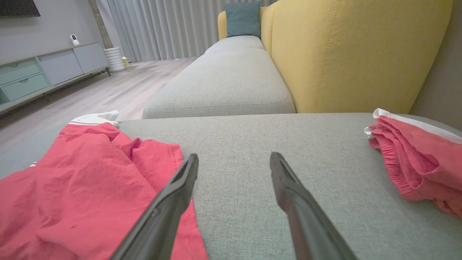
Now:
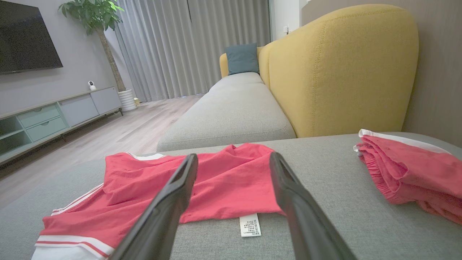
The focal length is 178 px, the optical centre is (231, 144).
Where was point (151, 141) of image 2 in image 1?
[140, 106]
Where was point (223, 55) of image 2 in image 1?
[222, 13]
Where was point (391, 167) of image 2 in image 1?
[414, 159]
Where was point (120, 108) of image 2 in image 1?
[107, 68]
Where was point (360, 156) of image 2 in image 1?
[370, 139]
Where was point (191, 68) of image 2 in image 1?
[186, 26]
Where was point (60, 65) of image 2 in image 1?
[37, 14]
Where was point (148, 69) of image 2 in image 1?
[137, 25]
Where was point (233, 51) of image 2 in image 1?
[234, 9]
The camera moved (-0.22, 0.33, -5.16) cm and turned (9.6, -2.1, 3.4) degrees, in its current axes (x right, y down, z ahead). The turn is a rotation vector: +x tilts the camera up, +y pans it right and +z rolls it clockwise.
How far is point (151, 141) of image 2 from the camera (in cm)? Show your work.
Match in image 1: (140, 106)
Lens distortion: small
Without the rotation = (140, 106) rotated by (-9.6, 2.1, -3.4) degrees = (149, 142)
Parallax in x = 149 − 151 = -2 px, too small to triangulate
Estimated depth ≈ 168.3 cm
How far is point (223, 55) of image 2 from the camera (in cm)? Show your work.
Match in image 1: (222, 13)
Lens distortion: small
Without the rotation = (222, 13) rotated by (-9.6, 2.1, -3.4) degrees = (223, 55)
Parallax in x = 223 − 223 = 0 px, too small to triangulate
Estimated depth ≈ 275.1 cm
